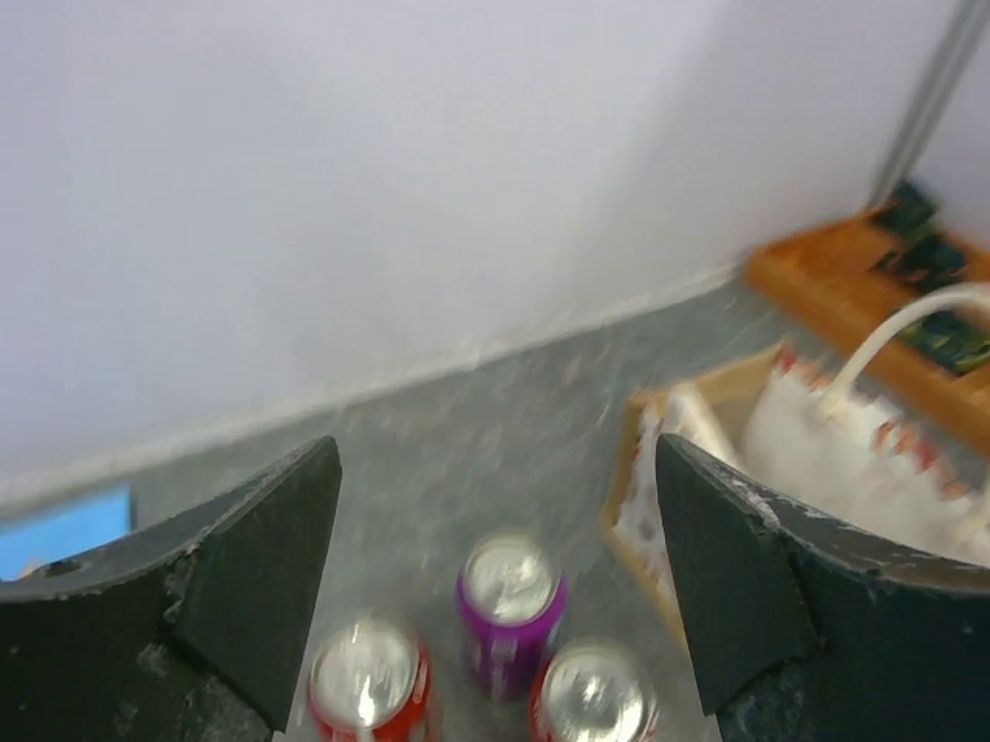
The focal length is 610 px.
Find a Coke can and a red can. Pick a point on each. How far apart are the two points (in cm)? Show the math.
Coke can: at (593, 694), depth ~ 30.0 cm
Red can: at (373, 671), depth ~ 30.6 cm
Difference across the image ~ 11.1 cm
Depth difference = 30.6 - 30.0 = 0.6 cm
Total distance = sqrt(difference across the image**2 + depth difference**2) = sqrt(11.1**2 + 0.6**2) = 11.1 cm
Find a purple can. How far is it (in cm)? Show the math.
Pixel: (511, 586)
Edge pixels: (465, 622), (563, 606)
Size in the image = sqrt((563 - 465)**2 + (622 - 606)**2) = 99 px
Real size ~ 5.6 cm
Depth = focal length * real size / size in the image = 610 * 5.6 / 99 = 34.5 cm
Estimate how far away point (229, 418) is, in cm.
56.0
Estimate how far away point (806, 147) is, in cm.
68.0
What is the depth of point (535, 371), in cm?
62.8
